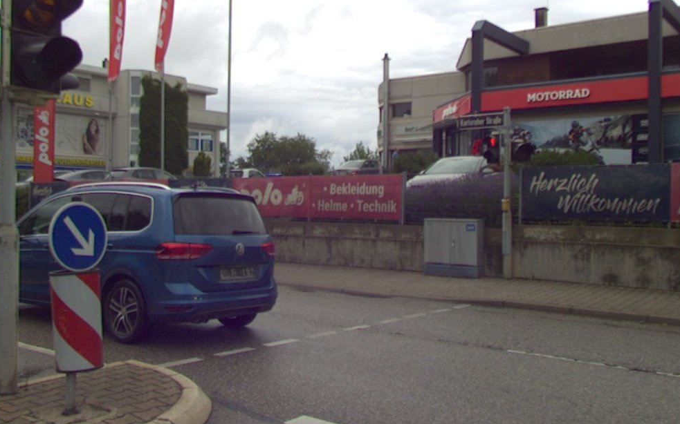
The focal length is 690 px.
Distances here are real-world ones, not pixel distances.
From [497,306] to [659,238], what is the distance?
3107mm

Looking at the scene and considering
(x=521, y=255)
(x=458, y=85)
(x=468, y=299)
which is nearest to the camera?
(x=468, y=299)

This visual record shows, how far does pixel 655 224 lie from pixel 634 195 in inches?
22.3

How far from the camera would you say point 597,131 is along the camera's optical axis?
28.4 m

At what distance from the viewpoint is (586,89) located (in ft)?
92.6

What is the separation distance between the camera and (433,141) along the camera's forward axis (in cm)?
4093

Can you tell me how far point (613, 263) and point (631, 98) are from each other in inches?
685

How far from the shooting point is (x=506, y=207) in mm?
12790

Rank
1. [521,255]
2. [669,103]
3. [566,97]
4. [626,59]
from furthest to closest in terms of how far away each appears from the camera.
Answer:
[626,59], [566,97], [669,103], [521,255]

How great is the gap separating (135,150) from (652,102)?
45881 mm

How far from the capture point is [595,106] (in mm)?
28128

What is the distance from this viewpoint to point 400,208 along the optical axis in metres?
14.6

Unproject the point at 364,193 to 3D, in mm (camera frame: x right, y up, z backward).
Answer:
(525, 387, -15113)

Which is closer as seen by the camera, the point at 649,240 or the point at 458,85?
the point at 649,240

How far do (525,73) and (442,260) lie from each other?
2501cm

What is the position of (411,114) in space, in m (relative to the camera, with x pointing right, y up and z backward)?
(4.29, 5.76, -41.85)

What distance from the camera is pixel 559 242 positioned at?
12484 mm

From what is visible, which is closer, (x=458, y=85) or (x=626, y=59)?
(x=626, y=59)

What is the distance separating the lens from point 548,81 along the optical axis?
35.4m

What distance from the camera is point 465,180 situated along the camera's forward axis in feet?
47.2

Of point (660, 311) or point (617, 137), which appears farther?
point (617, 137)

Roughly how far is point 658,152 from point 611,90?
9.77 feet

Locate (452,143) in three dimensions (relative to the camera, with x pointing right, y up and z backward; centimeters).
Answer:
(565, 342, -3540)
